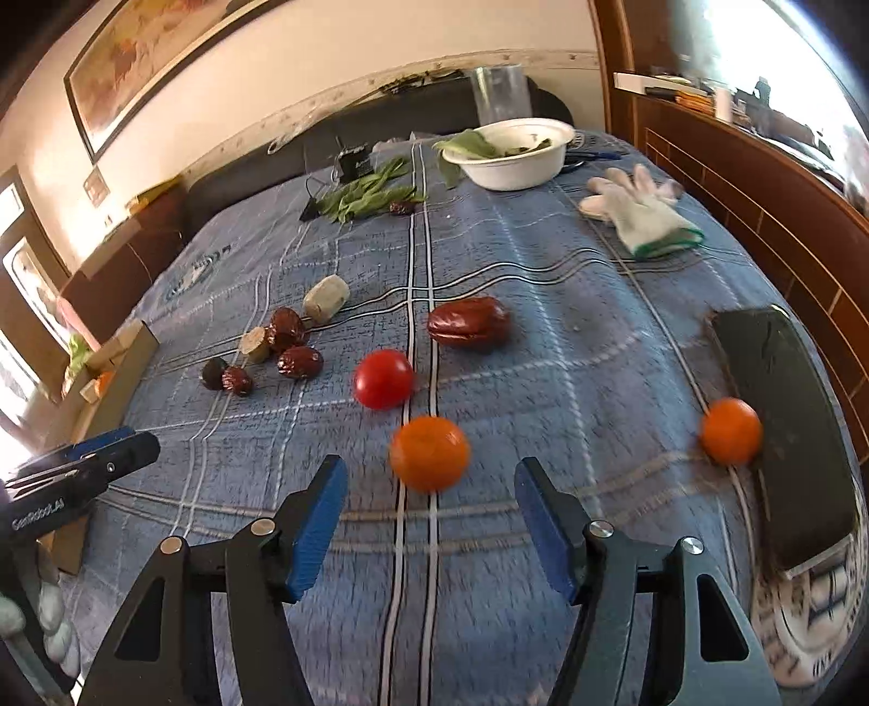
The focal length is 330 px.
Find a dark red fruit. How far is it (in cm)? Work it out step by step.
Position in the image: (468, 321)
Endpoints: (427, 323), (512, 323)
Apparent size = 512 − 427 = 85 px
Real size ≈ 4.8 cm
Distance = focal length × real size / apparent size = 330 × 4.8 / 85 = 18.6 cm
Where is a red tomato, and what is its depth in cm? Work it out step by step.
Position in the image: (383, 378)
Endpoints: (384, 348), (384, 410)
Apparent size = 410 − 348 = 62 px
Real size ≈ 3.1 cm
Distance = focal length × real size / apparent size = 330 × 3.1 / 62 = 16.5 cm
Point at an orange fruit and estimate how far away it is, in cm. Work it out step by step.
Position in the image: (428, 453)
Endpoints: (394, 475), (464, 434)
Apparent size = √((464 − 394)² + (475 − 434)²) = 81 px
Real size ≈ 3.4 cm
Distance = focal length × real size / apparent size = 330 × 3.4 / 81 = 13.9 cm
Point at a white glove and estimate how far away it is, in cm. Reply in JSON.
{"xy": [641, 215], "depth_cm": 20.7}
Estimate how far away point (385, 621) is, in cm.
10.7
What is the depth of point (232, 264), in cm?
38.7
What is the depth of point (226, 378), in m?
0.21
